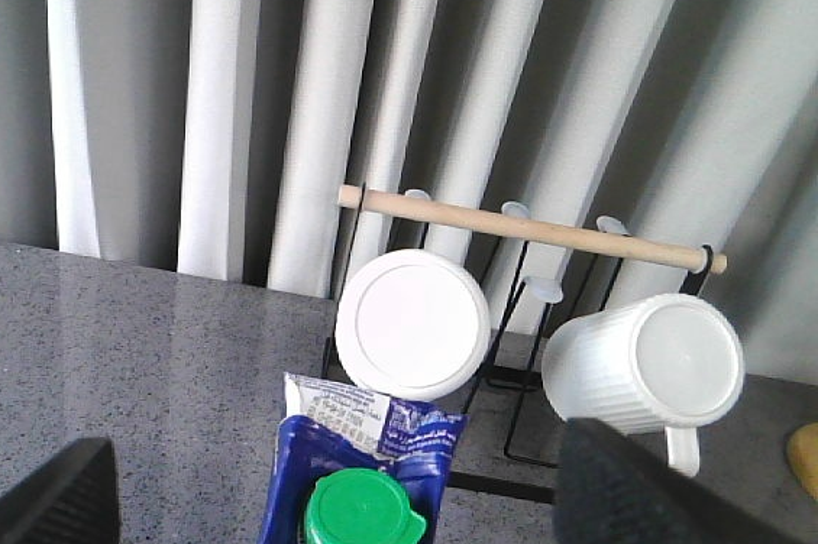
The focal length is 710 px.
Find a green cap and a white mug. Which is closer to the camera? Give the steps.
Green cap: pixel (362, 527), depth ≈ 21.1 cm
White mug: pixel (652, 365), depth ≈ 39.7 cm
Compare the depths: 21.1 < 39.7
Answer: green cap
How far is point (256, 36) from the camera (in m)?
0.530
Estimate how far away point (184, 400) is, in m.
0.514
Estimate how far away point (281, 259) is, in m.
0.630
